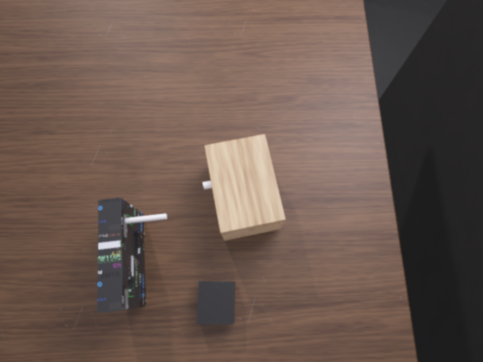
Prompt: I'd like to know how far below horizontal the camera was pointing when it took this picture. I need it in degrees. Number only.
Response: 72

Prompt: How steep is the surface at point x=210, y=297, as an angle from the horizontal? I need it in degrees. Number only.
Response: 0

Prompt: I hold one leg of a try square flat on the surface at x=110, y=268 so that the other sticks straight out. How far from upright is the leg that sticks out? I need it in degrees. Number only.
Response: 0

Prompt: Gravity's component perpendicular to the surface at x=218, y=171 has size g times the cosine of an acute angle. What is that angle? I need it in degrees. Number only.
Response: 0

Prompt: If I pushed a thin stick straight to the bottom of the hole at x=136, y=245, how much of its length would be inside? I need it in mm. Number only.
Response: 4

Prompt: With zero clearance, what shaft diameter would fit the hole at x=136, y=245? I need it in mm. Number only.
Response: 37

